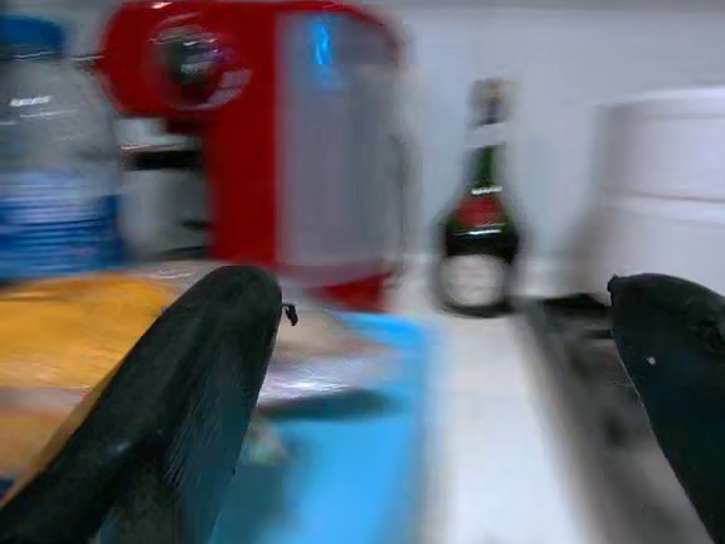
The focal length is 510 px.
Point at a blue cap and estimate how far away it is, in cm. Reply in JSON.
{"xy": [20, 32], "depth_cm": 22.9}
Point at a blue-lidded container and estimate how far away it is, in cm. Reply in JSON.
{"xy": [59, 154], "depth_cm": 22.6}
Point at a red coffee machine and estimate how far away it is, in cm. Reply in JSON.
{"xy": [283, 82], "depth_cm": 38.8}
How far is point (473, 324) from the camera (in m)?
0.49
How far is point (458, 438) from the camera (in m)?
0.30
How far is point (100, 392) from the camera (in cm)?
6.1
